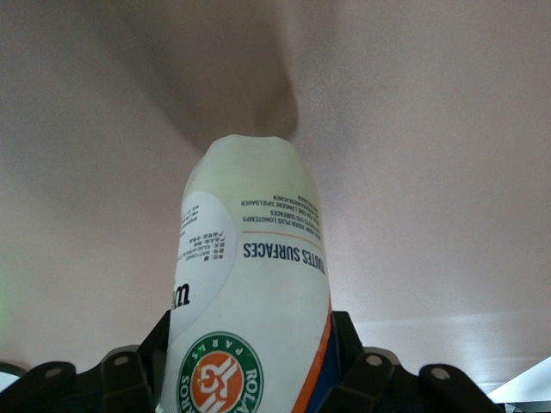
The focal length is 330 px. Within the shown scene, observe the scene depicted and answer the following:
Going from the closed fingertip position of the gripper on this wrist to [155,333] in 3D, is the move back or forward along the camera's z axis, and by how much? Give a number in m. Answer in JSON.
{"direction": "back", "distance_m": 0.033}

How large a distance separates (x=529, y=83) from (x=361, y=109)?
0.311 ft

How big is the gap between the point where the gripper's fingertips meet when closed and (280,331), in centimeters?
5.7

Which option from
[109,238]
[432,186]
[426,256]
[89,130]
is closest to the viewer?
[89,130]

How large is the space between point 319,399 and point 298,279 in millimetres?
41

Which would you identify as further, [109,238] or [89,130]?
[109,238]

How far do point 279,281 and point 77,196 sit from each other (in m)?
0.204

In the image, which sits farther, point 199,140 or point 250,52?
point 199,140

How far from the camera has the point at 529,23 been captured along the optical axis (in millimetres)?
164

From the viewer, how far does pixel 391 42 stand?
0.555 ft

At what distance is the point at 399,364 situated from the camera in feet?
0.384

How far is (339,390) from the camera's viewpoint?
0.090 m

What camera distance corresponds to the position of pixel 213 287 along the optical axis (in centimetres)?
11.9

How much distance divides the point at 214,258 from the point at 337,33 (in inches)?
4.94

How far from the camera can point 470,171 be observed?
0.798 feet

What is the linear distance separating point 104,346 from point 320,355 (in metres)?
0.520

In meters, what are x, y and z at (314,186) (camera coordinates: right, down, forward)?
(0.019, -0.012, 0.170)

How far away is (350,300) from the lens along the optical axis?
410 mm

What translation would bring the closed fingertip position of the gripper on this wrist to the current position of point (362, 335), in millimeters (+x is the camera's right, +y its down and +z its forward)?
(140, 132, 349)

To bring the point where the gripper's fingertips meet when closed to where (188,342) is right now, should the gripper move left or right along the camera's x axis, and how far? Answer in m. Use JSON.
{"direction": "left", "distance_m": 0.020}

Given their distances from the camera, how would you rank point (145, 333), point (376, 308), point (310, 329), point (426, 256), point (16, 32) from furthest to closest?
point (145, 333)
point (376, 308)
point (426, 256)
point (16, 32)
point (310, 329)

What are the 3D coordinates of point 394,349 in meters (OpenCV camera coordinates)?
(0.202, 0.242, 0.575)

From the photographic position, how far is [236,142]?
15.9 centimetres

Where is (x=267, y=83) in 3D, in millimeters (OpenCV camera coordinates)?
(-6, -71, 185)

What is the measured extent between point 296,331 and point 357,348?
2.5 centimetres

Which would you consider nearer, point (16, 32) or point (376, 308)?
point (16, 32)

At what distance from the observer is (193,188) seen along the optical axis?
151mm
